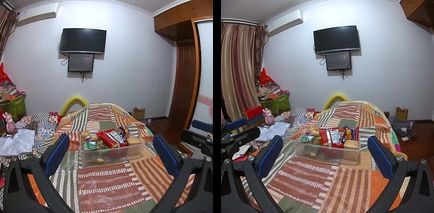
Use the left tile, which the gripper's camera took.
[INFO] depth of the point at (84, 105): 1.7 metres
[INFO] camera range to the point at (174, 91): 2.0 metres
[INFO] Euclidean the point at (189, 89)–the bed at (111, 183): 2.2 metres
[INFO] the point at (189, 89) depth estimate: 1.5 metres
